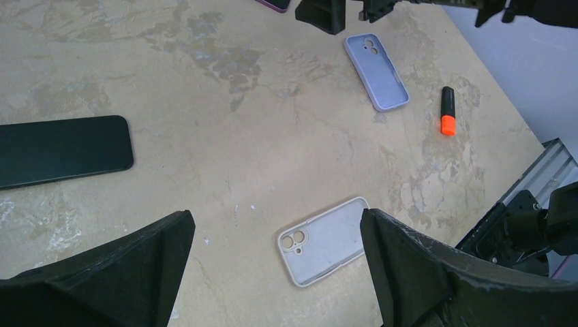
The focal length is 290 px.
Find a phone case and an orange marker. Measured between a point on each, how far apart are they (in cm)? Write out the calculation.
Phone case: at (388, 93), depth ~ 52.4 cm
Orange marker: at (448, 101), depth ~ 55.9 cm
Difference across the image ~ 12.9 cm
Depth difference = 55.9 - 52.4 = 3.5 cm
Total distance = sqrt(difference across the image**2 + depth difference**2) = sqrt(12.9**2 + 3.5**2) = 13.4 cm
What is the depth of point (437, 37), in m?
0.628
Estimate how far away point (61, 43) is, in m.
0.367
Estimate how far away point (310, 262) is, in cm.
38.8
